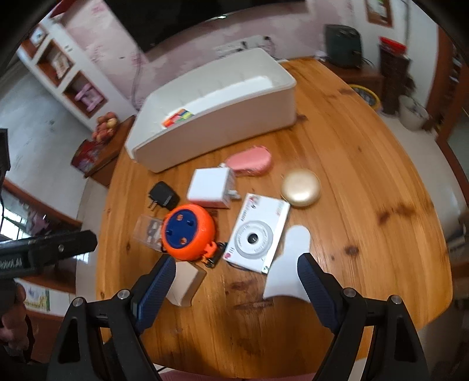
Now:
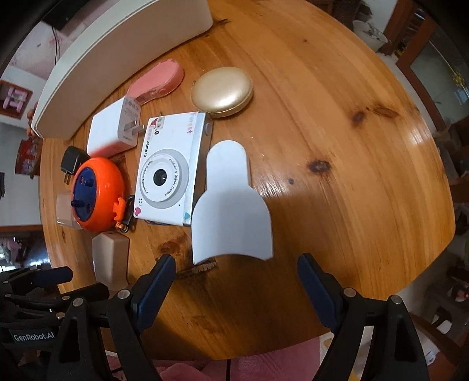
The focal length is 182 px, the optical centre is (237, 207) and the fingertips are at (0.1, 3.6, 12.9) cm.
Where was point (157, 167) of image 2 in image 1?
[252, 231]
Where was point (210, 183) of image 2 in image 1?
[286, 250]
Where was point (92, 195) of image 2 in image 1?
[190, 233]
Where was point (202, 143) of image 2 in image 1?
[285, 224]
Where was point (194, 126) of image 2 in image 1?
[281, 211]
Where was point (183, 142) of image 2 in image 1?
[272, 220]
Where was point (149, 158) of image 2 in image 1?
[246, 223]
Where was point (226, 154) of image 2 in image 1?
[299, 235]
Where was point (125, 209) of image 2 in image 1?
[215, 251]
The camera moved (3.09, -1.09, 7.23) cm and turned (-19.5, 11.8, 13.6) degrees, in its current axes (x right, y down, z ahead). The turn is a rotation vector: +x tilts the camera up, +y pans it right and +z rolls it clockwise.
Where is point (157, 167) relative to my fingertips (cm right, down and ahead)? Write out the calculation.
Match in image 1: (252, 231)
Lens distortion: too large to triangulate
Depth ≈ 11.8 cm
Right of the camera ≈ -5.6 cm
Down from the camera ≈ -2.8 cm
From the fingertips = (right, down, depth) − fingertips = (-5.6, -2.8, 11.8) − (0.1, 3.6, 12.9) = (-5.7, -6.4, -1.1) cm
Would closing now pinch that exact spot? no
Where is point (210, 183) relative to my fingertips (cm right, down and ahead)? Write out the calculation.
Match in image 1: (286, 250)
Lens distortion: too large to triangulate
Depth ≈ 11.4 cm
Right of the camera = (x − centre x) × depth / focal length = (210 − 237) × 11.4 / 182 = -1.7 cm
Down from the camera = (y − centre y) × depth / focal length = (183 − 207) × 11.4 / 182 = -1.5 cm
From the fingertips = (right, down, depth) − fingertips = (-1.7, -1.5, 11.4) − (0.1, 3.6, 12.9) = (-1.8, -5.1, -1.5) cm
Would closing now pinch that exact spot? no
